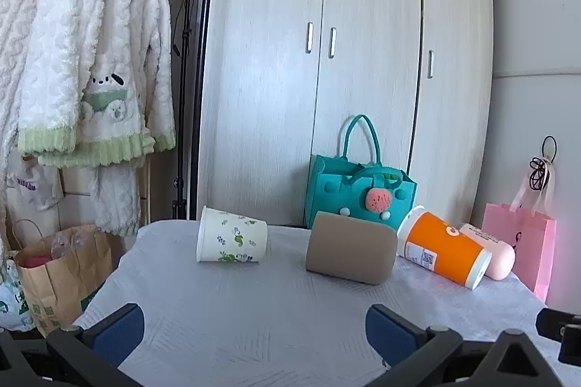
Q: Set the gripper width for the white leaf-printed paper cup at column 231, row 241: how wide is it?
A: Looks like 5.7 centimeters.
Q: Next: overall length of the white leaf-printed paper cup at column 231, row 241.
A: Roughly 8.5 centimeters at its longest.
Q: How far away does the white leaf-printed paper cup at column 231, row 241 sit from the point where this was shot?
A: That's 40.0 centimeters.
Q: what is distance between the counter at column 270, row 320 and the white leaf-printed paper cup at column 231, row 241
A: roughly 11.6 centimeters
